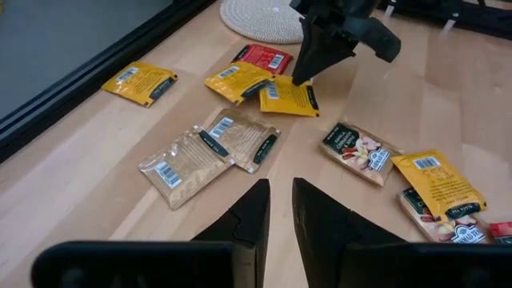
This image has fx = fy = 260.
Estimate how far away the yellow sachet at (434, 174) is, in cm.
24.3
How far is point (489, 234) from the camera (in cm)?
23.0
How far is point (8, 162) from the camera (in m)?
0.254
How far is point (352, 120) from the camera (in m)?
0.315
